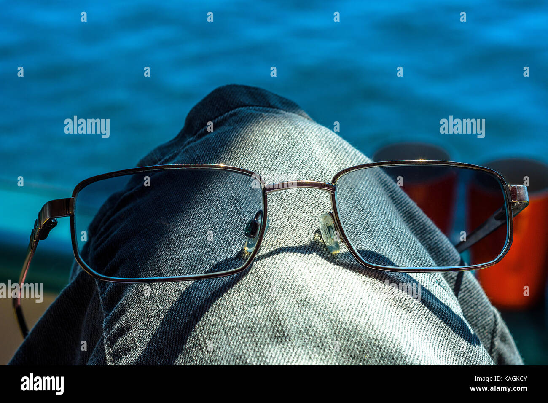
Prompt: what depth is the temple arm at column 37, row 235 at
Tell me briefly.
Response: The temple arm at column 37, row 235 sits about 19.8 centimetres away.

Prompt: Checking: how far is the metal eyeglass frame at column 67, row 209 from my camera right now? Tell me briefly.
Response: It's roughly 19.1 centimetres from the lens.

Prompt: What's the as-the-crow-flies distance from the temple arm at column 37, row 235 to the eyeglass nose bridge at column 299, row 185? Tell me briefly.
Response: That's roughly 7.8 centimetres.

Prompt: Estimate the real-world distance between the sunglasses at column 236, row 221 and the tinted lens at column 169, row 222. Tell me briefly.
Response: Roughly 1.9 centimetres.

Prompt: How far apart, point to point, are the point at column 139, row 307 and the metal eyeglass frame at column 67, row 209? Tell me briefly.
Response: Best guess: 3.8 centimetres.

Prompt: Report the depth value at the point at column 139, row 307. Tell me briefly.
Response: 17.4 centimetres.

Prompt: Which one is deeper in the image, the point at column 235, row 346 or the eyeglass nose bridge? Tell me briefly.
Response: The farther one is the eyeglass nose bridge.

